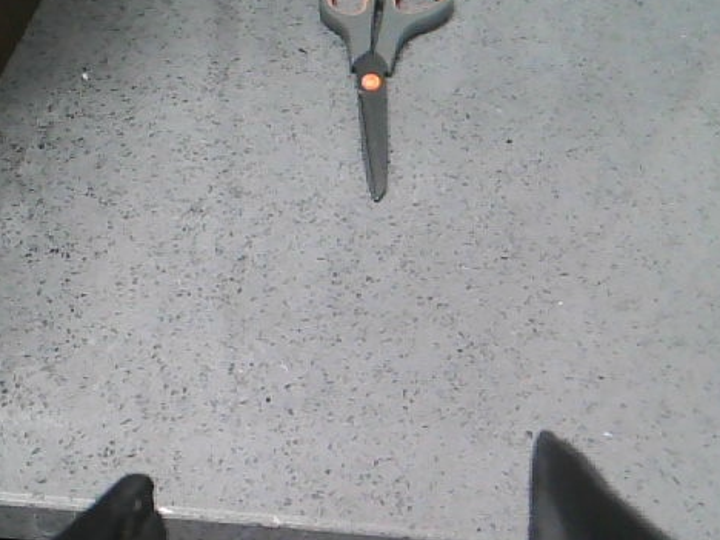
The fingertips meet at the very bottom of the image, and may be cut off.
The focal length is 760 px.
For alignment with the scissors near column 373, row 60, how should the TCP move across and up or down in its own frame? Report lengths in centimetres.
right 1.4 centimeters and up 5.6 centimeters
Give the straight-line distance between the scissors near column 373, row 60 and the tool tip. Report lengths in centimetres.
34.1 centimeters
